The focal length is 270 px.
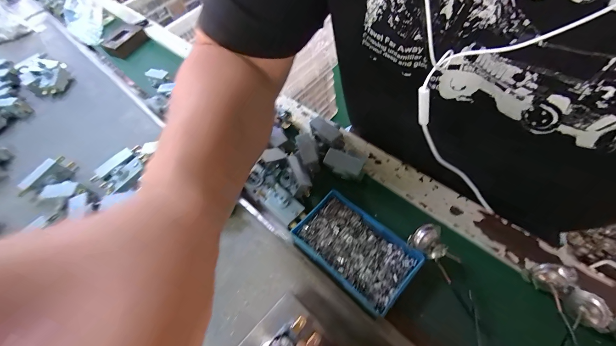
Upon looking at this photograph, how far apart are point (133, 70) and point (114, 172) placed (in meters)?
0.37

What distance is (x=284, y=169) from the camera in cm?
32.8

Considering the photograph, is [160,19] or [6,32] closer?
[6,32]

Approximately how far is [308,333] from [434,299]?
13.6 cm

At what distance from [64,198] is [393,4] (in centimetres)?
40.6

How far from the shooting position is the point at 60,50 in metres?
0.55

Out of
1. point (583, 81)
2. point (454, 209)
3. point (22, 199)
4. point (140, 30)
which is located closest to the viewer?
point (583, 81)

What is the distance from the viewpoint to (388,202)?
331 millimetres

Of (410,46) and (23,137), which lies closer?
(410,46)

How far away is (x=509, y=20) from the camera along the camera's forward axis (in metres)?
0.17

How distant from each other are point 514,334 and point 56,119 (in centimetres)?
65.2

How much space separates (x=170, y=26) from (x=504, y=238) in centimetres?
103.0

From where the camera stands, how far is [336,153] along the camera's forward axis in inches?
12.87

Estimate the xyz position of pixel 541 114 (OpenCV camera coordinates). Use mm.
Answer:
(166, -42, 194)

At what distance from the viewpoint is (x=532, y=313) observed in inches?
9.05

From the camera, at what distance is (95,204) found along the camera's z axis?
12.13 inches

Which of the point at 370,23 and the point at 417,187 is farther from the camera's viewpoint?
the point at 417,187

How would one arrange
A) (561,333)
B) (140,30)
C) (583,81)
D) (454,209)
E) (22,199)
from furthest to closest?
(140,30) > (22,199) > (454,209) > (561,333) > (583,81)

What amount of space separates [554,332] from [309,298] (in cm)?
19.4

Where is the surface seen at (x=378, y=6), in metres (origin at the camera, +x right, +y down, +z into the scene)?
(0.057, -0.134, 0.220)

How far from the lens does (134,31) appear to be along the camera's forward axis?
1.903ft

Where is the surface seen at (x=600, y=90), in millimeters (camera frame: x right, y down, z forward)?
(177, -50, 165)

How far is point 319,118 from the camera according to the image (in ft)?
1.18
